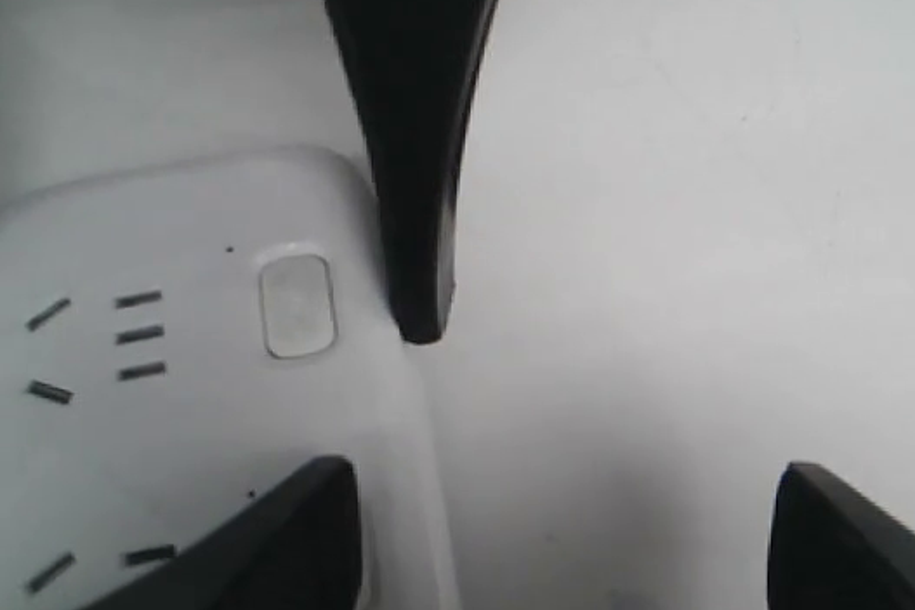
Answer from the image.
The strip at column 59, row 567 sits 8cm from the gripper's fingertips.
